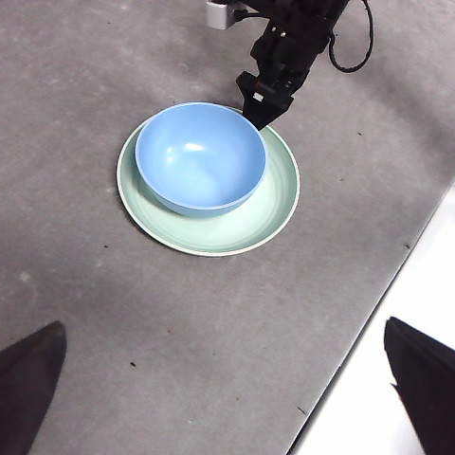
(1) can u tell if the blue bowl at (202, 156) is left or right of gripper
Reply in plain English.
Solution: To bring the tool in line with the blue bowl at (202, 156), nudge it left.
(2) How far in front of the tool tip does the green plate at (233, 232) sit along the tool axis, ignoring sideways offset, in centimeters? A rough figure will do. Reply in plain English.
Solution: Along the tool axis, the green plate at (233, 232) sits beyond the tool tip by 33 cm.
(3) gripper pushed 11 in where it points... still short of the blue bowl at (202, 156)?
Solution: yep
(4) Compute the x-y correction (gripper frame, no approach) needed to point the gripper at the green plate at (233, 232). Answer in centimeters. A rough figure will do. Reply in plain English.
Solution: To center the green plate at (233, 232) on the tool axis, the gripper moves 1 cm right and 10 cm down.
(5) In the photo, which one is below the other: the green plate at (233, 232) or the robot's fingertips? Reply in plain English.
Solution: The robot's fingertips appear below the green plate at (233, 232) in the photo.
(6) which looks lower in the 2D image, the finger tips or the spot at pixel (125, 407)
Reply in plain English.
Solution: In the 2D image, the spot at pixel (125, 407) appears lower than the finger tips.
